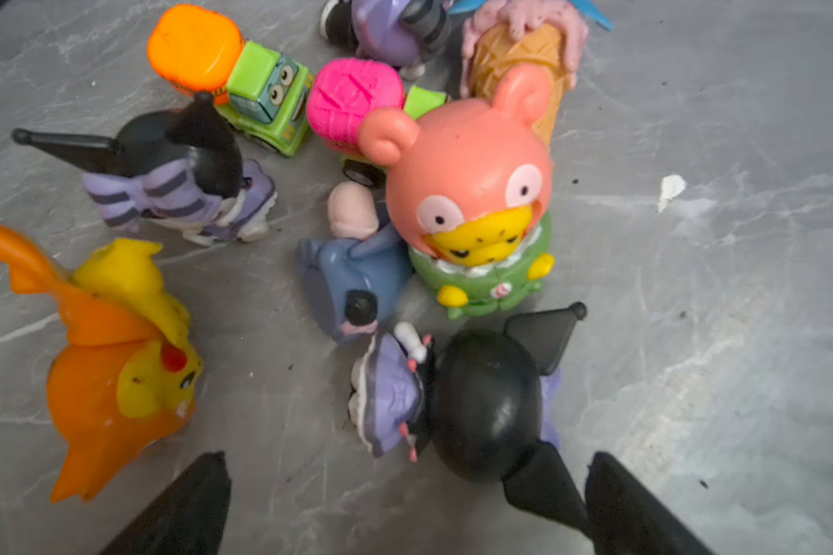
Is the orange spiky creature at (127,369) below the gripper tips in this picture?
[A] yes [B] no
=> B
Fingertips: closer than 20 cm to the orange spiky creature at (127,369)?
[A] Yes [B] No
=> A
